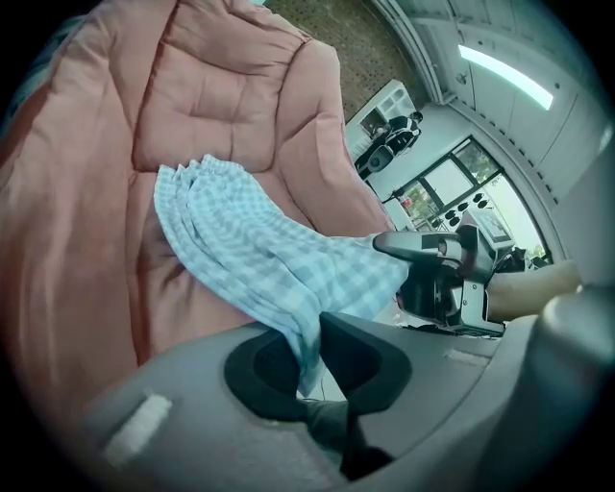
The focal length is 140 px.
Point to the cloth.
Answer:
(269, 258)

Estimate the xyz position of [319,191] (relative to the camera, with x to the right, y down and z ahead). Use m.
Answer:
(0.021, -0.118, 0.340)

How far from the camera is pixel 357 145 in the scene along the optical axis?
2.292 meters

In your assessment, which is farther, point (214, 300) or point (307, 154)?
point (307, 154)

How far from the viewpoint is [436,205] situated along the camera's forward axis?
7.533ft

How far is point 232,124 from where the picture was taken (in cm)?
29.4

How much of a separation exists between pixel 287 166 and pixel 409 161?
10.984 ft

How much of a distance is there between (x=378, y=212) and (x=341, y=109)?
13.91 inches

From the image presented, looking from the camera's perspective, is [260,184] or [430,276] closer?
[430,276]

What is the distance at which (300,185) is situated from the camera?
0.365 meters

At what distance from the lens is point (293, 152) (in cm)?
36.5

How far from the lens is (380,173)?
288.0 centimetres

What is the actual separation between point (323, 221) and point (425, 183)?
332.9 cm

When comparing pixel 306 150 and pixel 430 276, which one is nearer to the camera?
pixel 430 276

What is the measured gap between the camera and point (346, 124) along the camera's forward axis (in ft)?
7.697

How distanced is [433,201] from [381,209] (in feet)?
10.264

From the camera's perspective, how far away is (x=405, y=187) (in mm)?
2660

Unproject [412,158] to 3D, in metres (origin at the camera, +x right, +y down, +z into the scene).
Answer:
(2.141, -1.738, 2.438)
